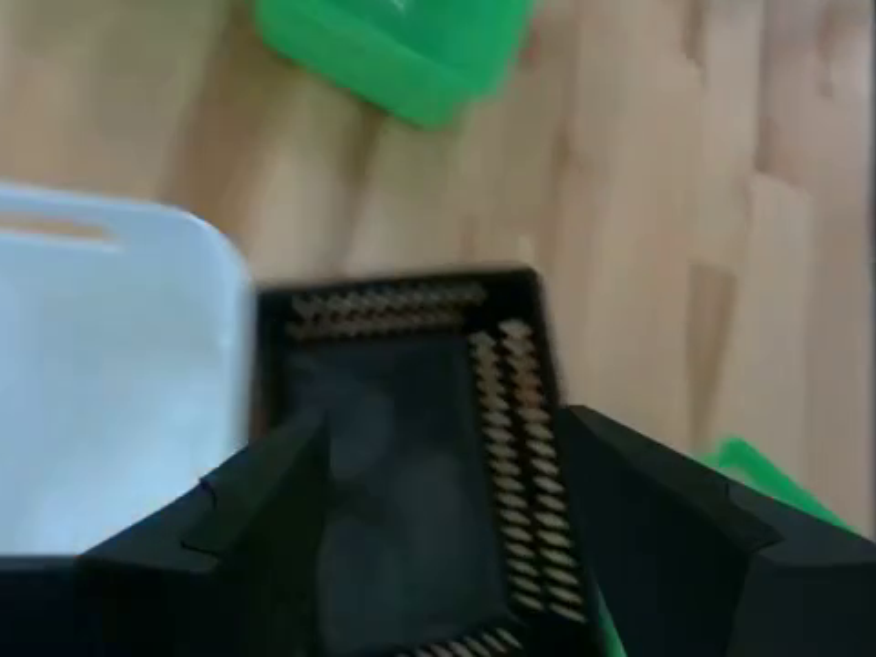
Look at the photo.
How far away along the pointing direction is the white plastic tray at [13, 367] from the gripper fingertips? Use centimetres. Just the number.

11.0

Lateral offset, tool tip to the white plastic tray at [13, 367]? Use centimetres.

15.8 to the left

